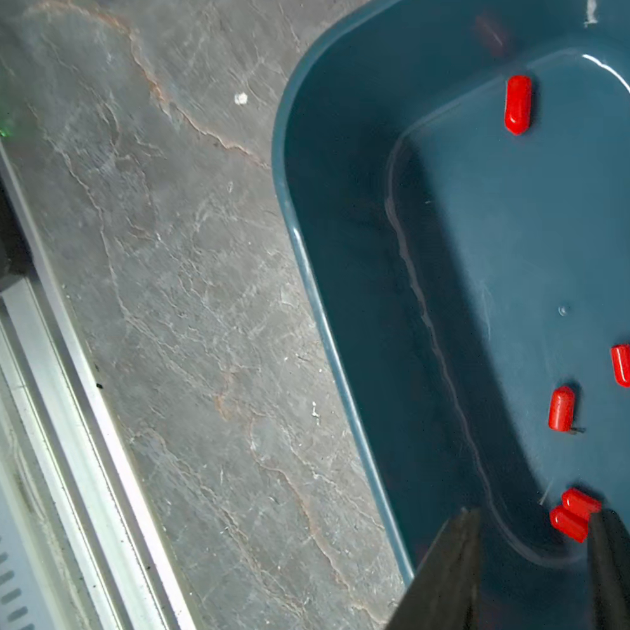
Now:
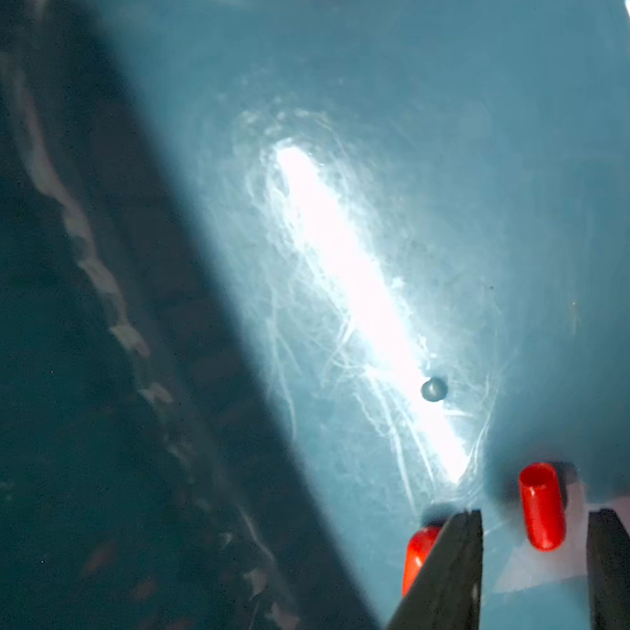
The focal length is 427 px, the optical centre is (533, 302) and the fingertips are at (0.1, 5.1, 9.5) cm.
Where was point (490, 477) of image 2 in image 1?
[593, 354]
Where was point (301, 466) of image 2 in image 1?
[491, 359]
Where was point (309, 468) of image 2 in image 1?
[495, 360]
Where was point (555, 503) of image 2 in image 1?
out of view
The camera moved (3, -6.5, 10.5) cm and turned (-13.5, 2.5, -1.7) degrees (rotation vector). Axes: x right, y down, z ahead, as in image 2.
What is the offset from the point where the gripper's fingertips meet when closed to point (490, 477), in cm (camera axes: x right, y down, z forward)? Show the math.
Match in image 1: (593, 354)
Lens distortion: small
Without the rotation = (593, 354) rotated by (13.5, -2.5, 1.7) degrees = (574, 254)
Shift in y = 254 - 477 = -223 px
Pixels from centre = 254 - 302 = -48 px
Depth = (focal length × move down - pixels from centre × move ahead) / shift = (427 × (-6.5) - (-48) × 10.5) / (-223) = (-2775.5 - (-504)) / (-223) = -2271.5 / (-223) = 10.2 cm
Right of the camera ≈ -1.0 cm
Down from the camera ≈ 3.9 cm
From the fingertips = (right, down, depth) - fingertips = (-1.0, 3.9, 10.2) - (0.1, 5.1, 9.5) = (-1.1, -1.2, 0.7) cm
Would closing now pinch that exact spot? maybe
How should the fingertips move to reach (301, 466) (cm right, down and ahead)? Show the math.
Match in image 1: (491, 359)
Lens distortion: small
Without the rotation = (491, 359) rotated by (13.5, -2.5, 1.7) degrees = (472, 256)
Shift in y = 256 - 466 = -210 px
Pixels from centre = 256 - 302 = -46 px
Depth = (focal length × move down - pixels from centre × move ahead) / shift = (427 × (-6.5) - (-46) × 10.5) / (-210) = (-2775.5 - (-483)) / (-210) = -2292.5 / (-210) = 10.9 cm
Right of the camera ≈ -5.9 cm
Down from the camera ≈ 3.9 cm
From the fingertips = (right, down, depth) - fingertips = (-5.9, 3.9, 10.9) - (0.1, 5.1, 9.5) = (-6.0, -1.2, 1.4) cm
Would closing now pinch that exact spot? no
